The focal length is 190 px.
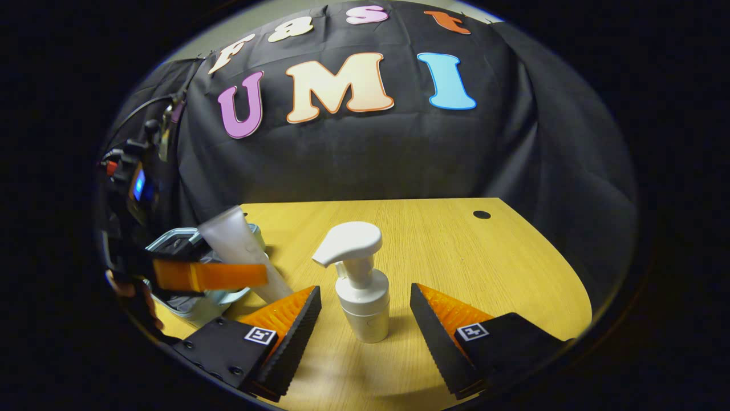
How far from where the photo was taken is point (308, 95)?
49.6cm

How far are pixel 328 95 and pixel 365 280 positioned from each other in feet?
2.070

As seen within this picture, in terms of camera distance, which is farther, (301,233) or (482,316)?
(301,233)

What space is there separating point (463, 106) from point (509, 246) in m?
0.505

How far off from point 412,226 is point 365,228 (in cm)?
34.4

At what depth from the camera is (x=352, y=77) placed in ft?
1.515

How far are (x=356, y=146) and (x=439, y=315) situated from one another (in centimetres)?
56.8

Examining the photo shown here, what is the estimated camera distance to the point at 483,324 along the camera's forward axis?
6.3 centimetres

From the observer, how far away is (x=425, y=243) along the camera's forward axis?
0.377m

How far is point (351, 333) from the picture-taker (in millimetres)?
198

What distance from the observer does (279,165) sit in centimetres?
62.3

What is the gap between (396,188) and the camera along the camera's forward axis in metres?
0.608

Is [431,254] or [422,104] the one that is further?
[422,104]

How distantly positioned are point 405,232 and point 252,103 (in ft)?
2.522

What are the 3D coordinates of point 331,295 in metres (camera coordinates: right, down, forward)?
(-0.055, 0.160, 0.269)

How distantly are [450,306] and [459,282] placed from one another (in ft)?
0.646

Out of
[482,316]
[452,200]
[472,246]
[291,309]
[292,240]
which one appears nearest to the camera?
[482,316]

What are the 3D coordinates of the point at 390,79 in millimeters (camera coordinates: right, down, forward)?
(86, -491, 452)

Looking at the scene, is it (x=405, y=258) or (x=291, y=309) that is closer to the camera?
(x=291, y=309)

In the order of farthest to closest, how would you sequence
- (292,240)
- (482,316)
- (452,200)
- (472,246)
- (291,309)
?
(452,200) → (292,240) → (472,246) → (291,309) → (482,316)

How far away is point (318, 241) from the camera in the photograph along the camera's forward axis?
0.434m

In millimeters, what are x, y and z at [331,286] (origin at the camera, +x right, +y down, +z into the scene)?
(-58, 150, 291)

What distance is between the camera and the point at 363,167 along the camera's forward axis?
1.935 ft
